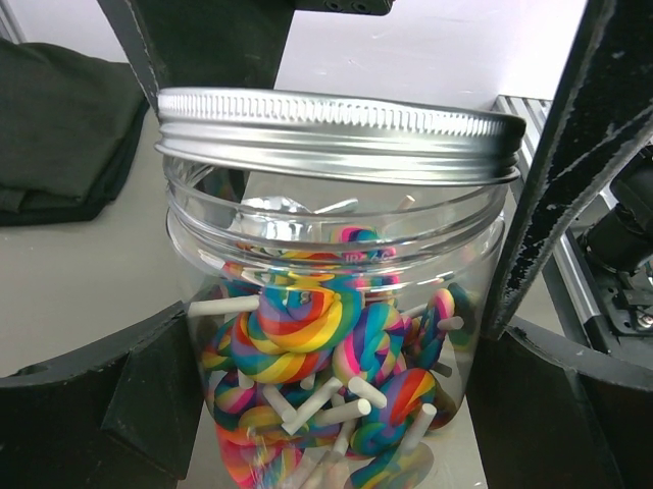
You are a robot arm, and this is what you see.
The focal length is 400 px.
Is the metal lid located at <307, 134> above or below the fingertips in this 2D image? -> Above
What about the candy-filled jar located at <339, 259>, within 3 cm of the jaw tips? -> No
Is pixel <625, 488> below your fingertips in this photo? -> Yes
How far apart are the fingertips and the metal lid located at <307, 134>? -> Approx. 9.6 cm
